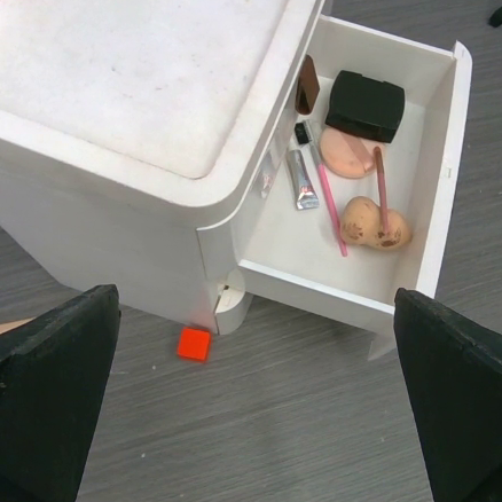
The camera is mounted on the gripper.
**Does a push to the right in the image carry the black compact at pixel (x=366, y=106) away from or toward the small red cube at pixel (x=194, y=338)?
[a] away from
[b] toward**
[a]

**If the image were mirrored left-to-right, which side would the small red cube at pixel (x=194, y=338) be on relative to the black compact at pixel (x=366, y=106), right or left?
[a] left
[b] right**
[b]

